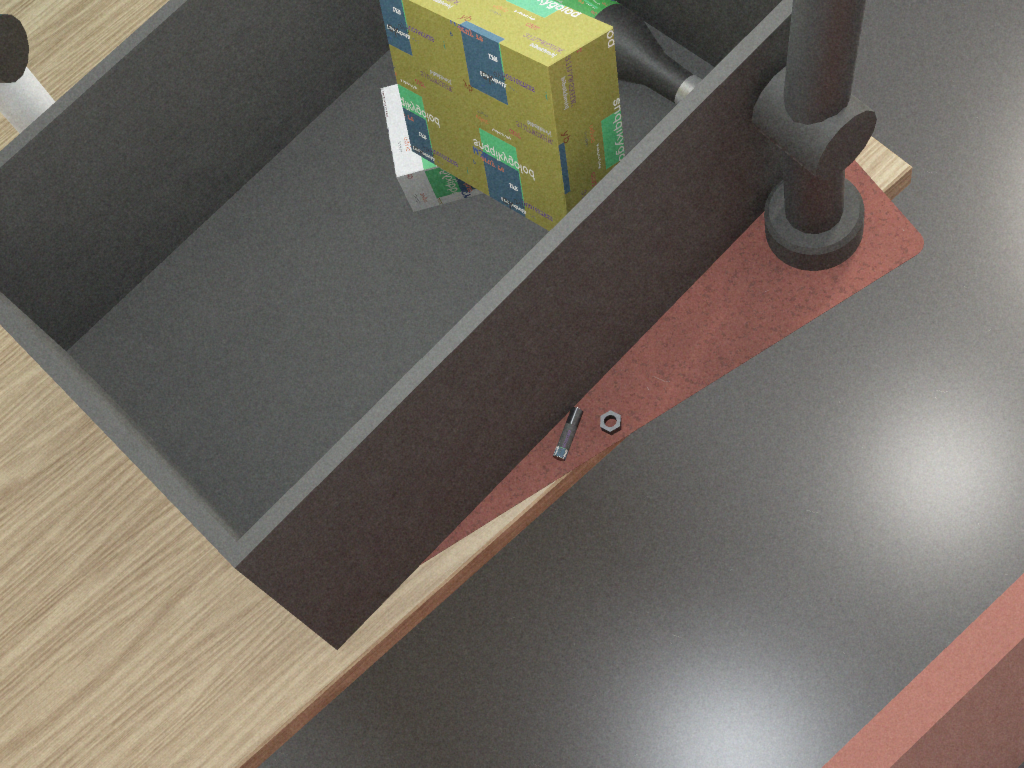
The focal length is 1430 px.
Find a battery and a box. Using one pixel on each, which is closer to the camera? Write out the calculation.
Battery: pixel (568, 434), depth ≈ 113.9 cm
Box: pixel (509, 97), depth ≈ 103.2 cm
Depths: 103.2 < 113.9
Closer to the camera: box
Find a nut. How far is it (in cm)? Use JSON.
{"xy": [606, 418], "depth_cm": 114.5}
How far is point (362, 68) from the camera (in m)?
1.333
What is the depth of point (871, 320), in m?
2.128
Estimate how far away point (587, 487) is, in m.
2.106
